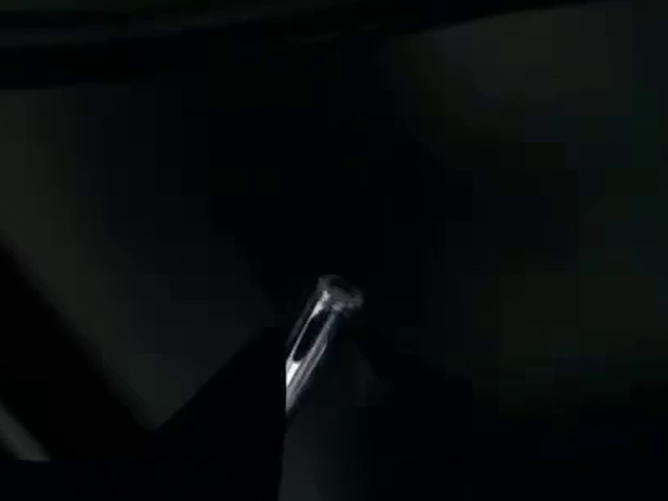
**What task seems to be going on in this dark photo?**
A shiny, narrow tube-like object seems to be being handled between dark jaws.

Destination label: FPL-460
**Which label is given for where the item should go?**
The item should go to the place labelled FPL-460.

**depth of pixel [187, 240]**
about 0.107 metres

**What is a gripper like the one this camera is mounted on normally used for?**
Grasping and moving things

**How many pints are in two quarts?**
Four pints

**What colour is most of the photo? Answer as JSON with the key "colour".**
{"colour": "black"}

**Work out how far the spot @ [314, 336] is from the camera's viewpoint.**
about 0.116 metres

